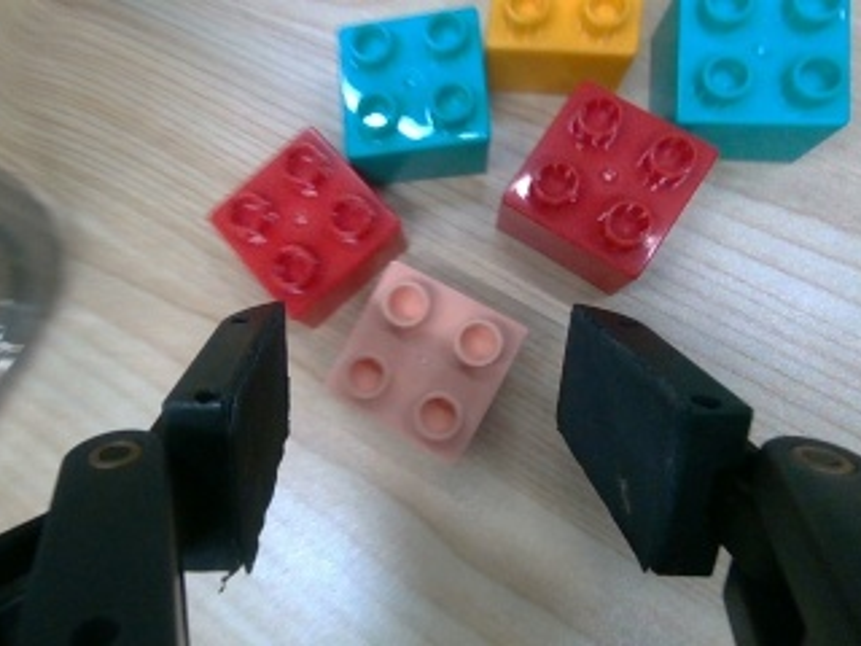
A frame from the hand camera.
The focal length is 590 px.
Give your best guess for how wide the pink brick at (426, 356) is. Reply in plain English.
31 millimeters, roughly.

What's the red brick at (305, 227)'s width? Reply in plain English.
It measures about 31 millimeters.

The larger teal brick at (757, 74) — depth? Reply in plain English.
117 millimeters or so.

